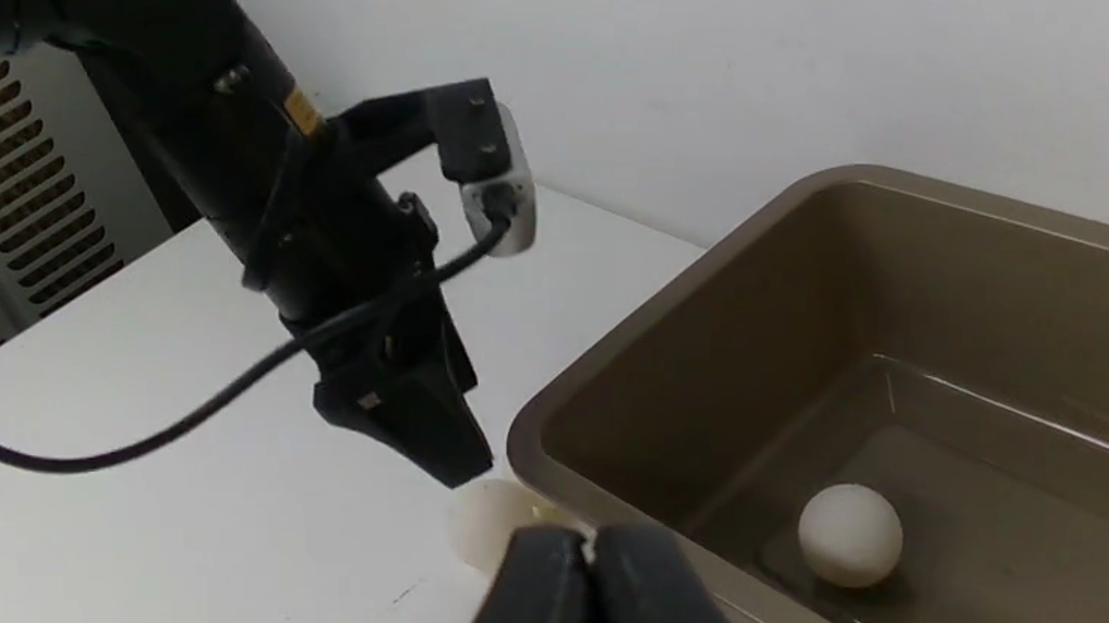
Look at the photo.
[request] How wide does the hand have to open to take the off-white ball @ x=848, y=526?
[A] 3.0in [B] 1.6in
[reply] [B] 1.6in
